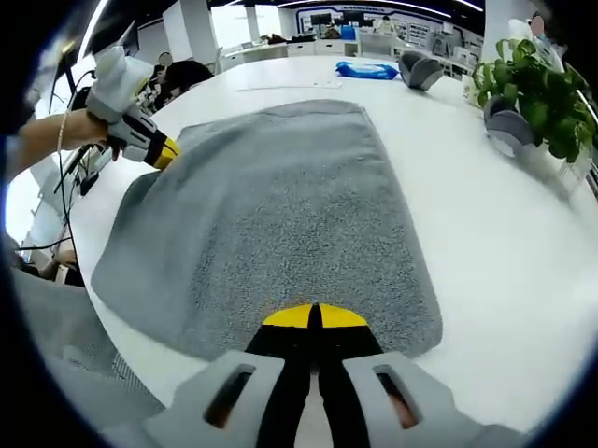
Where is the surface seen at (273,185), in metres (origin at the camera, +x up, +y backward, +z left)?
(0.031, -0.182, 0.034)

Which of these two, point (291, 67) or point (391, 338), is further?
point (291, 67)

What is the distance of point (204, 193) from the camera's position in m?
0.187

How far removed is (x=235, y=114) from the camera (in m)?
0.326

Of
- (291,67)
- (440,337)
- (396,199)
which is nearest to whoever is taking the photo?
(440,337)

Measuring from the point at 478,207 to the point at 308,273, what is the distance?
0.193 m

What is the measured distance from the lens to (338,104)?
289mm

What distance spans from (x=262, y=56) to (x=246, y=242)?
3.548 meters

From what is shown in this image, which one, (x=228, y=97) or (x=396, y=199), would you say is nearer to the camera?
(x=396, y=199)

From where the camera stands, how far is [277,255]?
137mm

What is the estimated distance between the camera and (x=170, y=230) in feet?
0.532

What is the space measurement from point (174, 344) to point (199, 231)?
103 millimetres

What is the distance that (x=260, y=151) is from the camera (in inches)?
8.63

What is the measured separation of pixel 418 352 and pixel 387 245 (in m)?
0.081

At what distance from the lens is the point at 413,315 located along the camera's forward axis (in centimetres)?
10.3

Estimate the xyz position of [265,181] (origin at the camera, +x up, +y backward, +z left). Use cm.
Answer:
(3.5, -18.7, 4.2)

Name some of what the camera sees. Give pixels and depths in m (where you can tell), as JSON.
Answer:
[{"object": "towel", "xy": [281, 205], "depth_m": 0.165}, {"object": "plant", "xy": [536, 94]}]

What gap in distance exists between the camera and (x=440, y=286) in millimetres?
120
